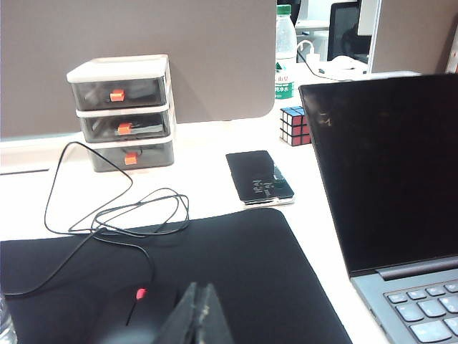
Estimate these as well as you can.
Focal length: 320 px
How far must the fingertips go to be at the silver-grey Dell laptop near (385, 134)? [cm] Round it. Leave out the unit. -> 31
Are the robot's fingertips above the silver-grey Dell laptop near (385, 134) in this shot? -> no
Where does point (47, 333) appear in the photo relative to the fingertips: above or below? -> below
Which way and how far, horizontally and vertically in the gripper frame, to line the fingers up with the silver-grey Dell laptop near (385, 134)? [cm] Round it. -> 16 to the right, 6 down
